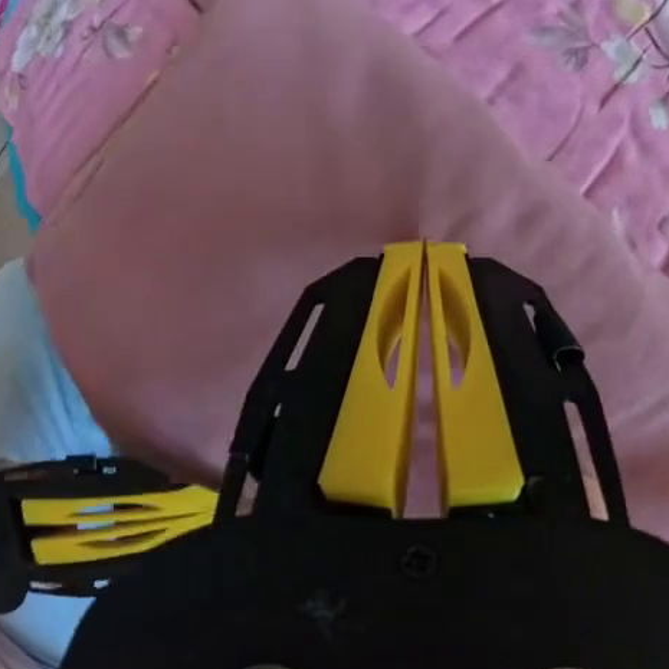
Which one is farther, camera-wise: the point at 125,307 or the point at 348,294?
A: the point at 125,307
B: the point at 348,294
A
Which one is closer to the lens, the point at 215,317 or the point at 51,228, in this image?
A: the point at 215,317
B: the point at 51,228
A
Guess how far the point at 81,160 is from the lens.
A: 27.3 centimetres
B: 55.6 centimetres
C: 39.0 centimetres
A
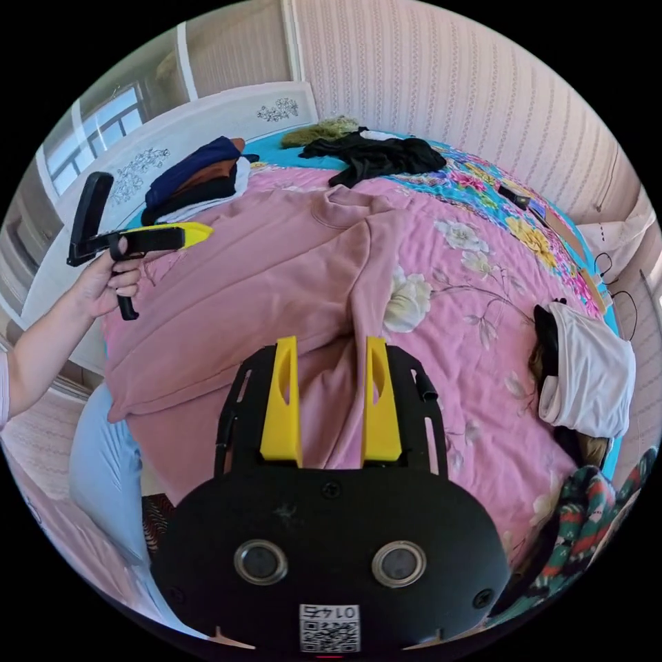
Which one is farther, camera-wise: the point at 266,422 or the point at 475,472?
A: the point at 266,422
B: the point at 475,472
B
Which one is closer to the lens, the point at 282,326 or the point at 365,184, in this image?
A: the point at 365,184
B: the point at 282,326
B
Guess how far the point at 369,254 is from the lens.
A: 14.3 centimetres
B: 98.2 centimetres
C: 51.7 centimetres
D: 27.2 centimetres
D
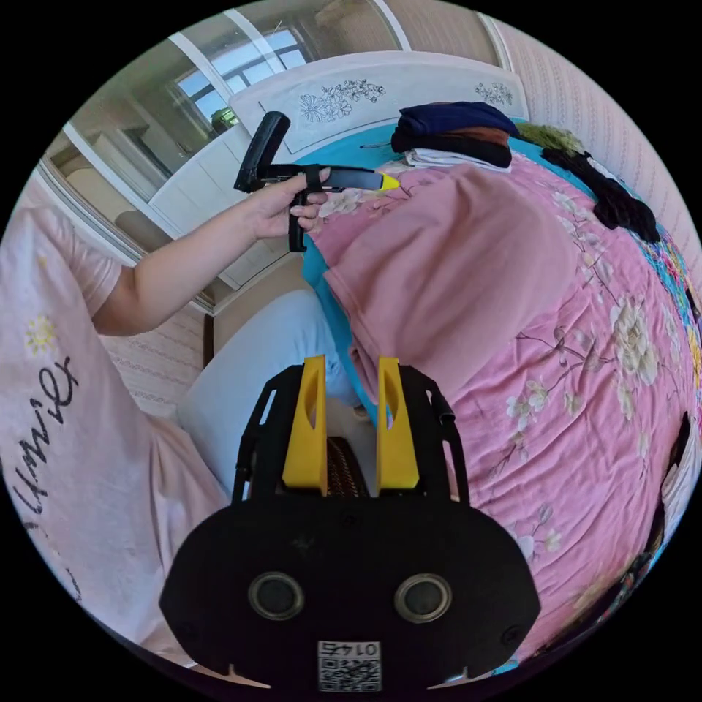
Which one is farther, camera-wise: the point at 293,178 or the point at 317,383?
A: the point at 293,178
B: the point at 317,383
A
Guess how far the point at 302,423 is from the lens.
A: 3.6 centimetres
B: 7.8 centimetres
B
